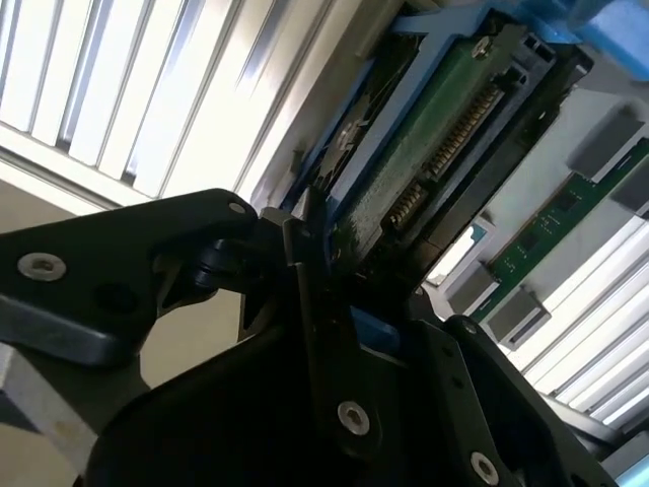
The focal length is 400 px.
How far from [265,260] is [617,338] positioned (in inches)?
12.32

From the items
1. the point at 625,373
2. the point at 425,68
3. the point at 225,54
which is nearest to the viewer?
the point at 425,68

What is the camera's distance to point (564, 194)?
0.235 m

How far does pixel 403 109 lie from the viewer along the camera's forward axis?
11.6 centimetres

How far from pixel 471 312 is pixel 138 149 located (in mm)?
231

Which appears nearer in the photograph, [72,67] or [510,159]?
[510,159]

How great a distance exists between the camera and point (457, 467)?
0.062 metres

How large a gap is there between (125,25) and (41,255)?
19.0 centimetres

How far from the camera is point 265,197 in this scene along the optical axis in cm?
24.9

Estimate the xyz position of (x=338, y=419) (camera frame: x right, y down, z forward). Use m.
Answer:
(0.002, 0.027, 0.062)

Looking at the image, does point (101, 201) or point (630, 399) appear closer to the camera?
point (101, 201)

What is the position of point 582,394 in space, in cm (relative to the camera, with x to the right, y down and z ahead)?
(21.1, 12.0, 32.5)

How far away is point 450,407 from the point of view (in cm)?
7.3

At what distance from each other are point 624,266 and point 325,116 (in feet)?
0.741

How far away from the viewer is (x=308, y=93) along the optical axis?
0.221 m

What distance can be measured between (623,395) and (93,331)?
0.400 m

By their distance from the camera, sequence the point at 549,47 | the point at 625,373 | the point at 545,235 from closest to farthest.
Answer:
the point at 549,47 → the point at 545,235 → the point at 625,373

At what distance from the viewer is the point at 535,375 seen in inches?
12.44

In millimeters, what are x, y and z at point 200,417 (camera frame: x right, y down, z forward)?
(-19, 26, 60)

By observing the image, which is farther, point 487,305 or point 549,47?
point 487,305

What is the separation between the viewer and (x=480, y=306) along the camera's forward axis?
257 millimetres

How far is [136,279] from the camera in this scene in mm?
71

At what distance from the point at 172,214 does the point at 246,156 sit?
154 millimetres
